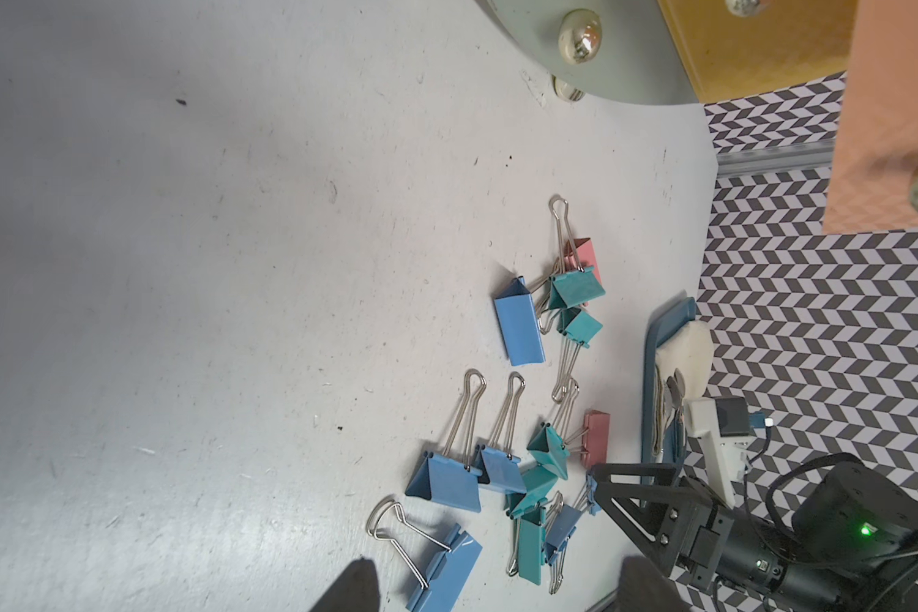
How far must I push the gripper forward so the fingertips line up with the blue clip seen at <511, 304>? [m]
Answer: 0.195
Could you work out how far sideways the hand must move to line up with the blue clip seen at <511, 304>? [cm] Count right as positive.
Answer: 2.4
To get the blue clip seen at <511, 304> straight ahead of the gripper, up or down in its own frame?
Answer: down
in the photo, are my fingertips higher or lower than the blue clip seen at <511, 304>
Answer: lower
